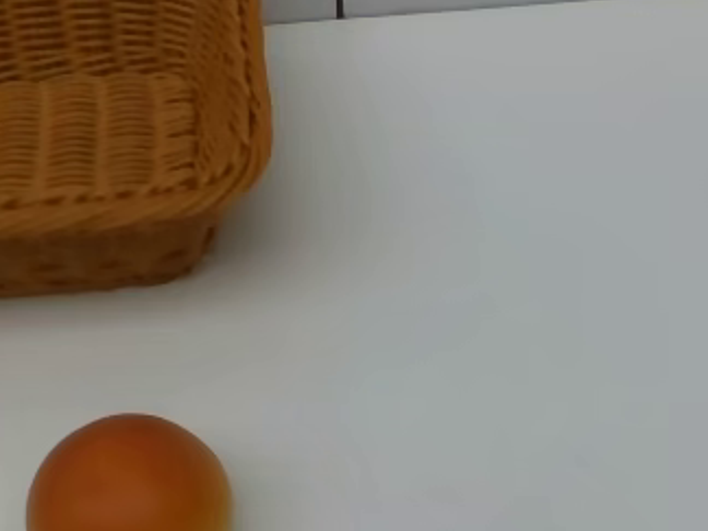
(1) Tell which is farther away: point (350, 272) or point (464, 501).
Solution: point (350, 272)
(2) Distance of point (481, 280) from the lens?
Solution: 54.5 cm
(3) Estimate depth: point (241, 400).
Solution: 50.1 cm
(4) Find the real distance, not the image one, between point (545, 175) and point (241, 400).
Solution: 18.5 cm
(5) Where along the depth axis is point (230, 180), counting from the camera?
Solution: 49.4 cm
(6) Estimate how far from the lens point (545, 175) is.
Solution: 59.6 cm
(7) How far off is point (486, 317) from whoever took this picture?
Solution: 52.9 cm
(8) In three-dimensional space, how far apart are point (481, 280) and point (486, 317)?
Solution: 2.2 cm
